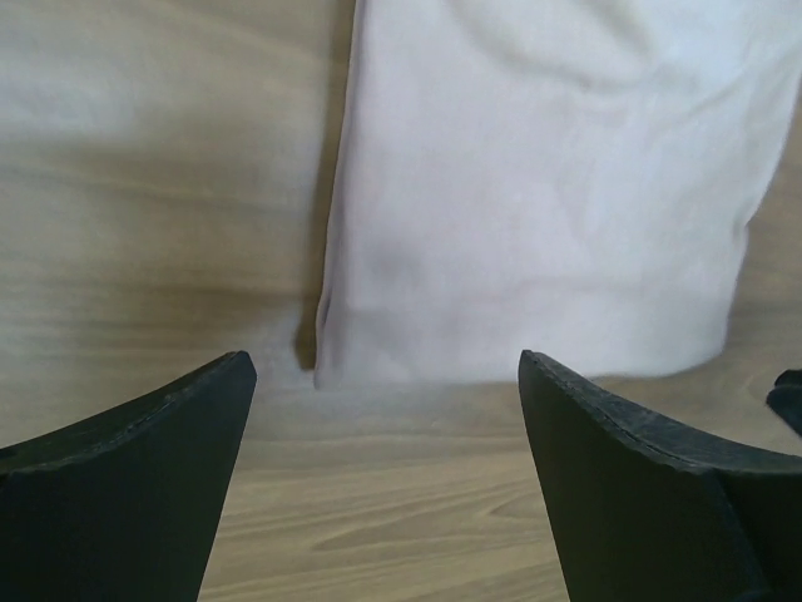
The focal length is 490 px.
1. Tell me the sideways distance I'd have to cover to line up with the cloth @ column 558, row 163.
3.0 inches to the right
2. Is the gripper going to be short of the cloth @ column 558, row 163 even after moving 9 inches in the direction it points? Answer yes or no.
no
